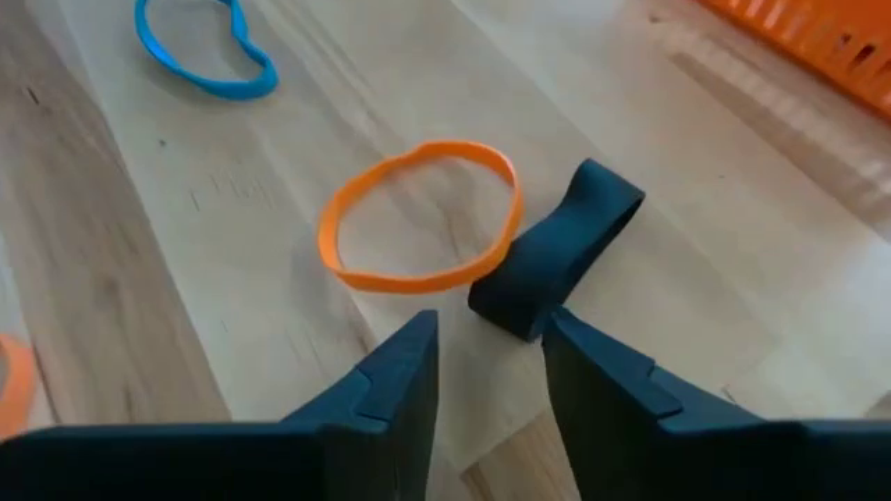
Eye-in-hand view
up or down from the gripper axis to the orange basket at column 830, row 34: Up
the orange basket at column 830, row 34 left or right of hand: Right
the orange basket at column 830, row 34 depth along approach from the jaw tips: 0.05 m
